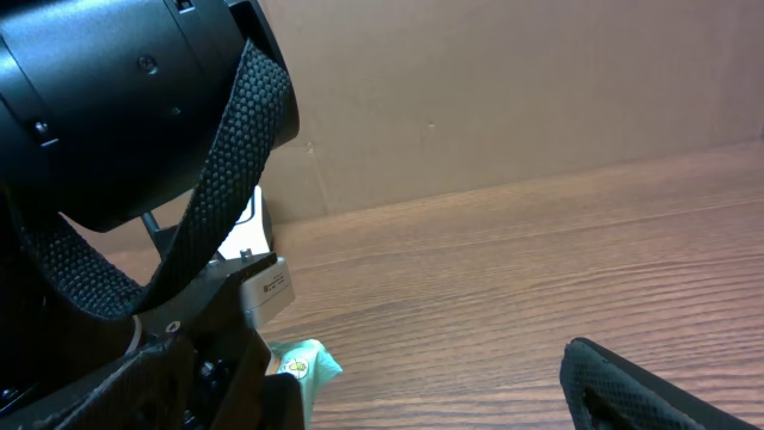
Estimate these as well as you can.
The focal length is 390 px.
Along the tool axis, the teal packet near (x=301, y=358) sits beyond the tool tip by 7 cm.
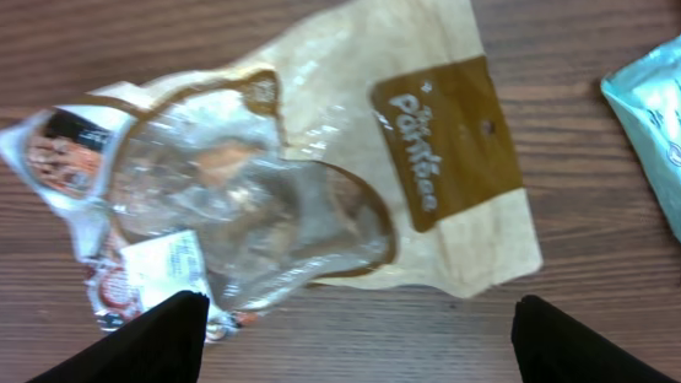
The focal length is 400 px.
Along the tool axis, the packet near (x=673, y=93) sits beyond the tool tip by 10 cm.
